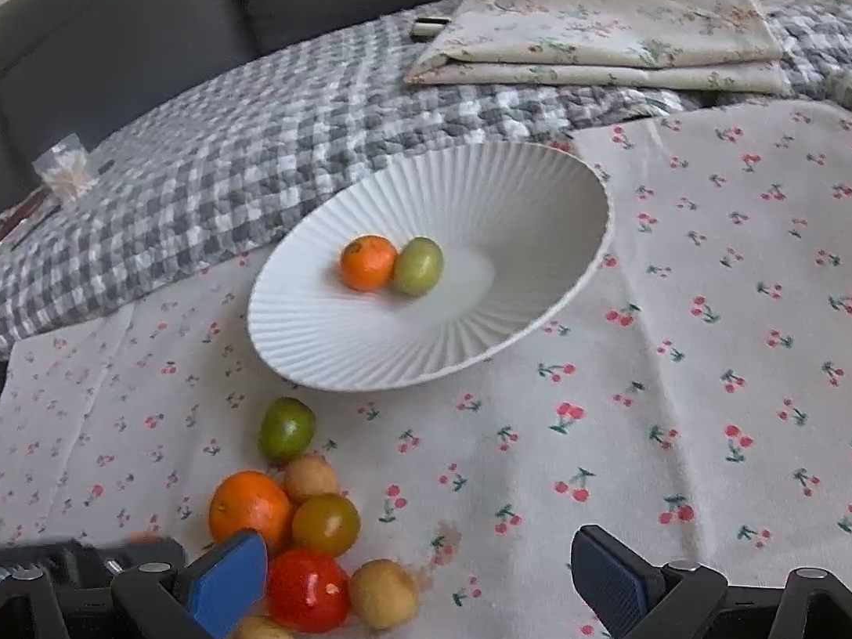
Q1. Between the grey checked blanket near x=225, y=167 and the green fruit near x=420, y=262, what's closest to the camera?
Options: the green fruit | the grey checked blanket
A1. the green fruit

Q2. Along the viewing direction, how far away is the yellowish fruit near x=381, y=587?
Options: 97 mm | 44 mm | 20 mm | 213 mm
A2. 213 mm

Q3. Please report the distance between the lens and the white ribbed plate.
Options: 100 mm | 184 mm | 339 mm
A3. 339 mm

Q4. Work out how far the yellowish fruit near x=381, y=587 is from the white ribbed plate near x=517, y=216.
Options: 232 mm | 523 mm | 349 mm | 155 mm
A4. 232 mm

